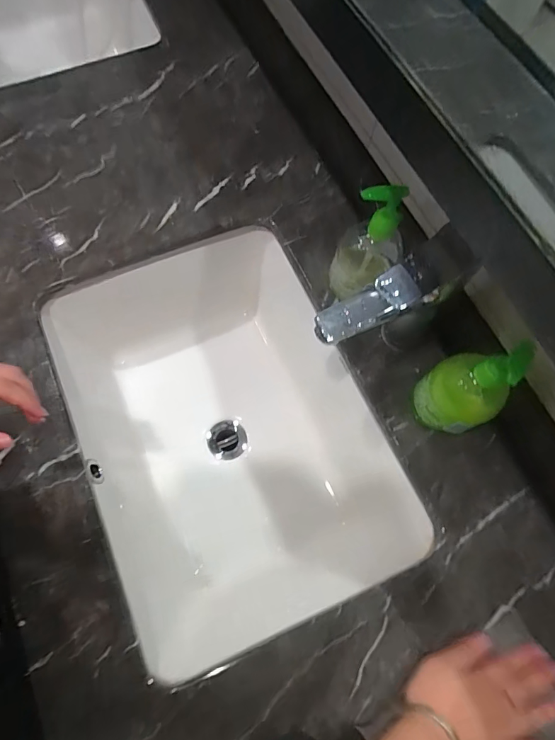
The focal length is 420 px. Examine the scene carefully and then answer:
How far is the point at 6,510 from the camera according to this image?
1.342 ft

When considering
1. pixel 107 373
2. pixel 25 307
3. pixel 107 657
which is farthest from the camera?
pixel 107 373

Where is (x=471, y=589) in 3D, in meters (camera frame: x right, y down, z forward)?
(0.190, 0.219, 0.427)

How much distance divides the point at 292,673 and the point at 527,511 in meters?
0.292

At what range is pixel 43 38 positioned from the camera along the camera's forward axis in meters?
0.923

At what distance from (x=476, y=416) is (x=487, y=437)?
0.066m

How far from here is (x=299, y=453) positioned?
24.65 inches

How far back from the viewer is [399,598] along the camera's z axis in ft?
1.372

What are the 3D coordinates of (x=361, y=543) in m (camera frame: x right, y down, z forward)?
(0.106, 0.225, 0.544)

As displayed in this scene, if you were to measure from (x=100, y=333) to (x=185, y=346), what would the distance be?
133 millimetres

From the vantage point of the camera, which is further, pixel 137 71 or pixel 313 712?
pixel 137 71

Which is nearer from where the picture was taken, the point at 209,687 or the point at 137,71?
the point at 209,687

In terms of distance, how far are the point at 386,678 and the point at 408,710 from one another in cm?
4.0

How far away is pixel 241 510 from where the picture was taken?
1.962 ft

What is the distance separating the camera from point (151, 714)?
1.177 feet

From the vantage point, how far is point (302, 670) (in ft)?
1.260

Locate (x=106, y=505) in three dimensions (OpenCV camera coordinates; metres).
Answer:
(-0.233, 0.184, 0.540)

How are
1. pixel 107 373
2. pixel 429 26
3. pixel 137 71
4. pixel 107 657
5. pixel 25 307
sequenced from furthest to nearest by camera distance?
1. pixel 429 26
2. pixel 137 71
3. pixel 107 373
4. pixel 25 307
5. pixel 107 657

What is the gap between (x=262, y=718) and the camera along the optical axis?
36.6 centimetres

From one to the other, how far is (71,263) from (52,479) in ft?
0.897

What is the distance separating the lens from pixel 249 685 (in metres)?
0.374

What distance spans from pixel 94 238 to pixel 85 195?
0.073m
